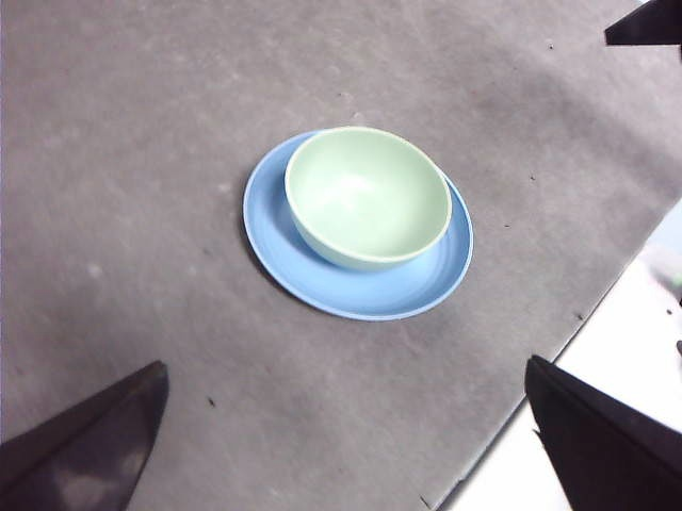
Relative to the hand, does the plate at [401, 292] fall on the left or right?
Right.
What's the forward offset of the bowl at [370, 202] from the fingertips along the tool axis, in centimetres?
33.6 cm.
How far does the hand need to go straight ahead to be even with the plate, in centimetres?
26.1 cm.
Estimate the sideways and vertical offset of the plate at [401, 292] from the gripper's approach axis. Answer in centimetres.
4.2 cm right, then 9.8 cm down.
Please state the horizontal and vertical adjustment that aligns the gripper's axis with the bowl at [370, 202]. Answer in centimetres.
1.9 cm right, then 4.0 cm down.
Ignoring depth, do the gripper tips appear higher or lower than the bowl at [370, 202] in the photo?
Lower.
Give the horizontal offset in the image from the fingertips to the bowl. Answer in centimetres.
1.9 cm right.
